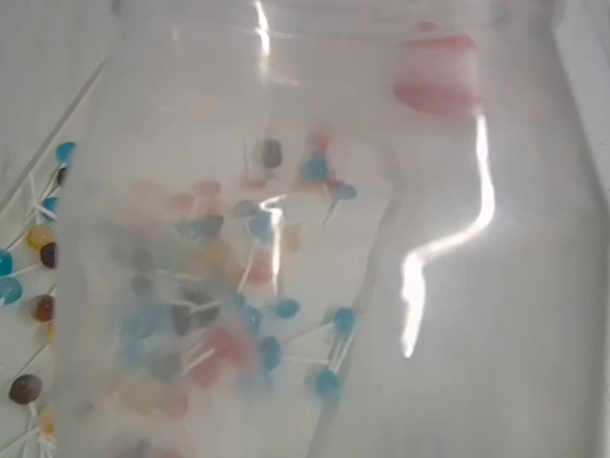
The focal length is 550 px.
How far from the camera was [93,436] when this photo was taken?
10.63 inches

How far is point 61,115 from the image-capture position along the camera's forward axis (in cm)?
36.2

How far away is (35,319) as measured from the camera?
0.311 m

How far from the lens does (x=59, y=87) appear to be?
1.213 feet

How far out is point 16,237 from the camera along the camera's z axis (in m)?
0.326

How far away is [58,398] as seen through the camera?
0.294 m
